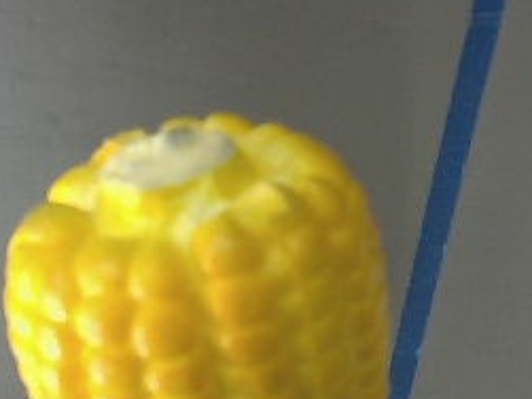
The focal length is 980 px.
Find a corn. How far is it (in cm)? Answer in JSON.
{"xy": [196, 289], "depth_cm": 11.2}
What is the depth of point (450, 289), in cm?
32.9
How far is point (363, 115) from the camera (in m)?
0.301
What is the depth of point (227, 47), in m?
0.291
